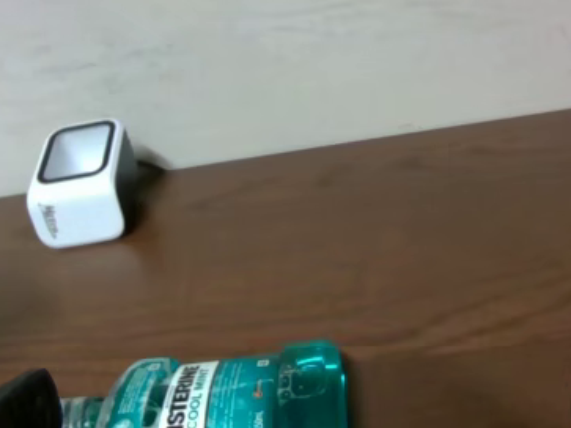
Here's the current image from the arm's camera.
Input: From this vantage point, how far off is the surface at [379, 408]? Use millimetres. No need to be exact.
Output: 282mm
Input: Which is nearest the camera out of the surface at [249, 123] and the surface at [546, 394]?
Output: The surface at [546, 394]
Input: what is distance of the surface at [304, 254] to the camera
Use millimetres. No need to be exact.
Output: 424mm
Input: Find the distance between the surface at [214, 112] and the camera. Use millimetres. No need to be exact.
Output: 586mm
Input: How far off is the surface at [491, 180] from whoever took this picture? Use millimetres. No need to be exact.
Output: 471mm
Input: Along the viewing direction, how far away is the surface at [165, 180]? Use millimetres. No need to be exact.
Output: 607mm
